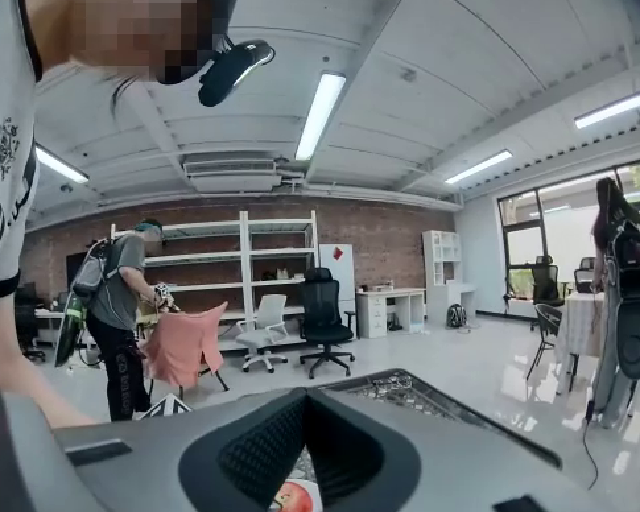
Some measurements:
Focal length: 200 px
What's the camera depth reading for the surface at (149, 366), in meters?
1.0 meters
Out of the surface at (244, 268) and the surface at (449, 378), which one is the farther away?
The surface at (244, 268)
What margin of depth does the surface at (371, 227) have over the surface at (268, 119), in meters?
1.5 meters
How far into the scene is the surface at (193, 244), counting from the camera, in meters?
2.4 meters
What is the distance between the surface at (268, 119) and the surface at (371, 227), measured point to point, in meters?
2.2 meters
